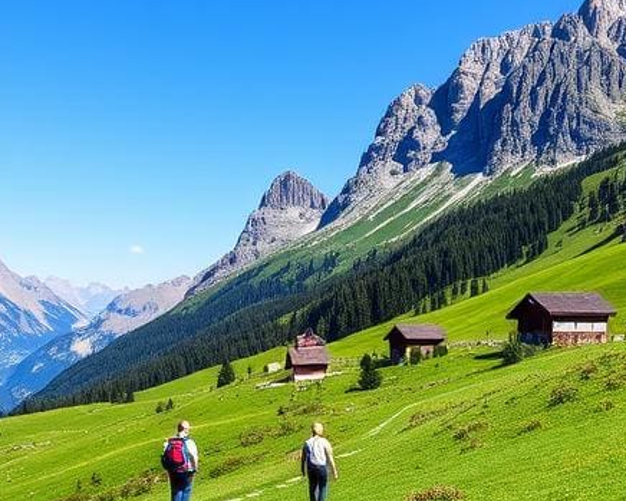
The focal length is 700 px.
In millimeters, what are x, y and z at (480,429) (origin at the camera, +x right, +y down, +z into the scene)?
(9572, 10366, 38043)

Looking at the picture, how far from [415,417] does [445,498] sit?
34171 millimetres

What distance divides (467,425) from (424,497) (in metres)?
21.1

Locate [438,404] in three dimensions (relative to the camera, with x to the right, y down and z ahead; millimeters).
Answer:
(10637, 13099, 56826)

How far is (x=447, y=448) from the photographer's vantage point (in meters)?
37.0

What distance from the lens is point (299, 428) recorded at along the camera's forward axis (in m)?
69.0

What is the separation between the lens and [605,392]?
3727 cm

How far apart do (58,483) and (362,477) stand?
5446 cm

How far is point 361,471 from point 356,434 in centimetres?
1881

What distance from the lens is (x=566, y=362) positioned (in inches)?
2206

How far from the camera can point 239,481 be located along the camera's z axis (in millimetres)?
46551

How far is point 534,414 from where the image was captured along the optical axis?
37.7 meters

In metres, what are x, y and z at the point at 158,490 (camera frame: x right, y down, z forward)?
(-12.13, 19.73, 58.12)

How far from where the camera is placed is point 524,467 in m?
25.5

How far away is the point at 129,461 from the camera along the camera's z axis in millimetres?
80953

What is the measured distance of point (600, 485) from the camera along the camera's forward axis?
18145mm

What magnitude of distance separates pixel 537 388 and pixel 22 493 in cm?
6192
